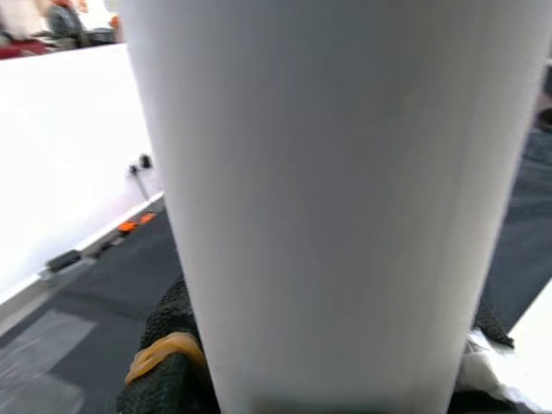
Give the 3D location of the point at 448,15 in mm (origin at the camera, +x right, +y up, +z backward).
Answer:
(19, 20, -38)

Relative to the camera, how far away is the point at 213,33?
3.8 centimetres

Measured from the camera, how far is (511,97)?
43 millimetres

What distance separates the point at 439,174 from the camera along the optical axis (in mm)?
45

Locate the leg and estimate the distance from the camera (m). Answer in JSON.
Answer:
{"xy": [328, 198], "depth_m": 0.046}

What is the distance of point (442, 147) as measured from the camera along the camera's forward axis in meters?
0.044

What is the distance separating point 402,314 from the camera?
5.5cm

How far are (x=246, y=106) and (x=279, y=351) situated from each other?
40 millimetres

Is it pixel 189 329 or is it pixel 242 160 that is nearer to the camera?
pixel 242 160

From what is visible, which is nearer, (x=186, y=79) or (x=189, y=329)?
(x=186, y=79)

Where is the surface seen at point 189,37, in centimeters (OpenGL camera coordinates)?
(-1.0, 1.8, -3.9)

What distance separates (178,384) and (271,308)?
2.3cm

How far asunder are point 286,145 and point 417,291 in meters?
0.030

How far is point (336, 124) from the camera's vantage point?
0.138ft

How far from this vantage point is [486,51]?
0.040 metres

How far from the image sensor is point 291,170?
45mm
